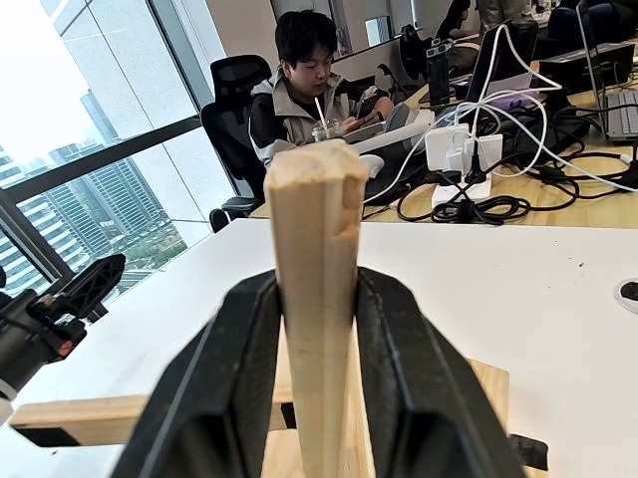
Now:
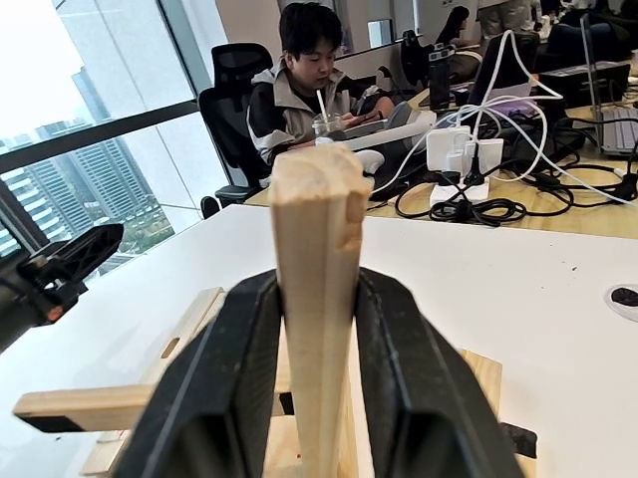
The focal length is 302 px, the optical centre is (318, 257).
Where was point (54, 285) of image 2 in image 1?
[63, 320]
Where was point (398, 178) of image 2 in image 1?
[399, 181]
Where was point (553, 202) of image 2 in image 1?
[558, 195]
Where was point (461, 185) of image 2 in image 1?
[462, 184]
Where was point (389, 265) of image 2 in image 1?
[391, 268]
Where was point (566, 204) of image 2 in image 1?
[571, 197]
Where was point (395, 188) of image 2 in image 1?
[396, 191]
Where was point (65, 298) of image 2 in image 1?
[74, 332]
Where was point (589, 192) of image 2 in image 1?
[595, 182]
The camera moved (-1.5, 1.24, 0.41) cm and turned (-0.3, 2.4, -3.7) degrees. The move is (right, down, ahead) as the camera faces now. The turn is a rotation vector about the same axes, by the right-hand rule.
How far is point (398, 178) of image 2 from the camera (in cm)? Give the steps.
Same point in image 1: (399, 181)
Lens distortion: small
With the camera's turn undone = (399, 181) rotated by (0.3, -2.4, 3.7) degrees = (390, 185)
Disparity in x = 390 − 398 = -8 px, too small to triangulate
Depth by eye ≈ 64.1 cm
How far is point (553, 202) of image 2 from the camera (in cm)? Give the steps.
Same point in image 1: (558, 195)
Lens distortion: small
With the camera's turn undone = (558, 195) rotated by (0.3, -2.4, 3.7) degrees = (542, 210)
Disparity in x = 542 − 553 = -11 px
Pixels from centre = 542 − 318 = 224 px
Depth = (focal length × move right − pixels from centre × move ahead) ÷ disparity = (302 × (-1.5) − 224 × 0.41) ÷ (-11) = (-453 − 91.84) ÷ (-11) = -544.84 ÷ (-11) = 49.5 cm
